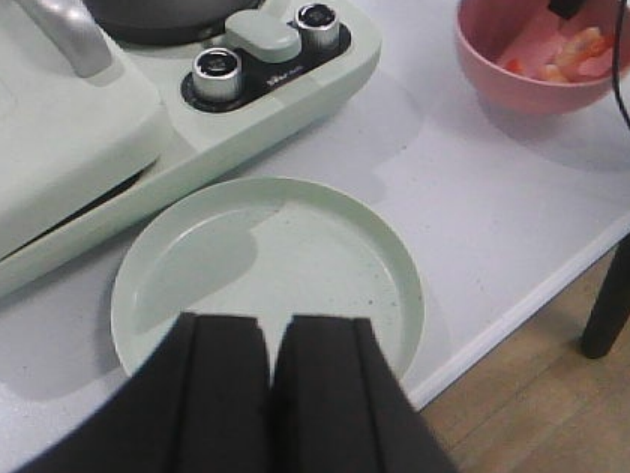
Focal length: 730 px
Weighing the point at (201, 274) against the point at (626, 397) for camera distance, the nearer is the point at (201, 274).
From the lens, the point at (282, 78) is about 496 mm away.
The point at (539, 356) is at a depth of 1326 mm.
The point at (251, 188) has a depth from the camera of 494 mm.
The camera sees the point at (432, 213) at a depth of 509 mm.
